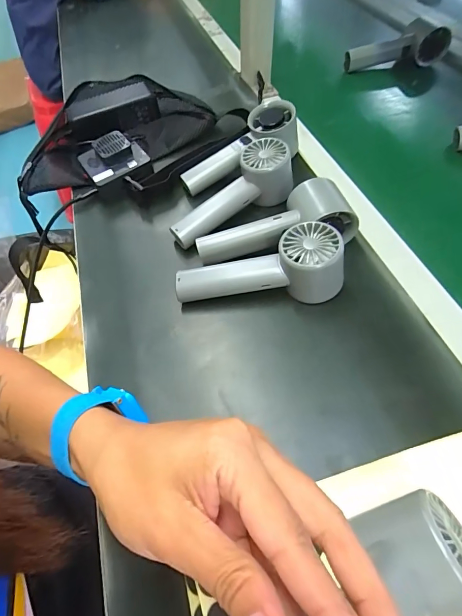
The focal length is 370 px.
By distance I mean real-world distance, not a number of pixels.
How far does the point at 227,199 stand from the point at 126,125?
0.237 meters

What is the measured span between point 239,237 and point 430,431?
22.6 centimetres

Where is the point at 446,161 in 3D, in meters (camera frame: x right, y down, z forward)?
(0.288, -0.199, 0.507)

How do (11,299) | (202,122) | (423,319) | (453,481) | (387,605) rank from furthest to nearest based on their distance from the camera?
(11,299) → (202,122) → (423,319) → (453,481) → (387,605)

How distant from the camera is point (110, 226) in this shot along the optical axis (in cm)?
44.8

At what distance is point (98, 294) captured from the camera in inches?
15.20

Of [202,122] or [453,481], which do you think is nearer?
[453,481]

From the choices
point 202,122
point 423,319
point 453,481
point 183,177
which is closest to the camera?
point 453,481

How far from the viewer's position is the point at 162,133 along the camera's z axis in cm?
51.4

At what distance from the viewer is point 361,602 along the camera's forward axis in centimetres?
14.4

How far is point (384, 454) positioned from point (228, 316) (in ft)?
0.551

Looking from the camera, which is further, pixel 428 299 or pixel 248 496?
pixel 428 299

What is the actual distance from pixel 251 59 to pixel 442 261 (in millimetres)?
446

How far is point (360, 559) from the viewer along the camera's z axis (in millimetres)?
150

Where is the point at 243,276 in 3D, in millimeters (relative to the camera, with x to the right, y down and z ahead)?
(11, -31, 353)

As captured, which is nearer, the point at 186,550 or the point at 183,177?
the point at 186,550

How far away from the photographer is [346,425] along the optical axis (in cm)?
30.8

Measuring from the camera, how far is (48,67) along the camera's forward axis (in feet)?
3.211

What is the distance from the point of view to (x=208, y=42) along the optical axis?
0.691 metres

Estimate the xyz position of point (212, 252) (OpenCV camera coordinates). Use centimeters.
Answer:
(-2.0, -5.8, 37.7)

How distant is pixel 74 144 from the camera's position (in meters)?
0.494

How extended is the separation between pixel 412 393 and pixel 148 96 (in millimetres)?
492

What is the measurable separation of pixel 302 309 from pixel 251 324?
0.167ft
